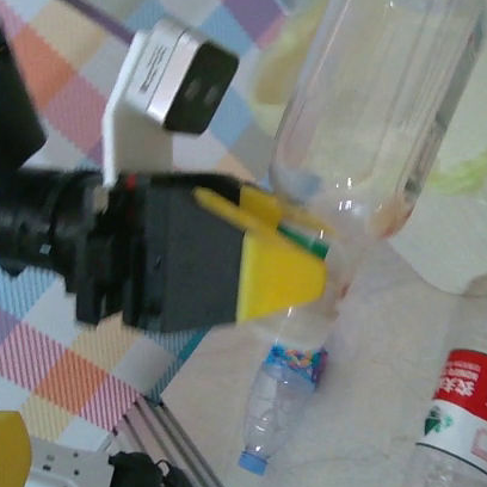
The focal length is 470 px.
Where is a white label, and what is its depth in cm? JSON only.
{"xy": [454, 432], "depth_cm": 37.0}
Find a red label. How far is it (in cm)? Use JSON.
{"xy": [478, 382], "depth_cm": 38.4}
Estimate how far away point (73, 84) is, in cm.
70.3
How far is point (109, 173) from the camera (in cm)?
21.2
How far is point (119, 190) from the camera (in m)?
0.194
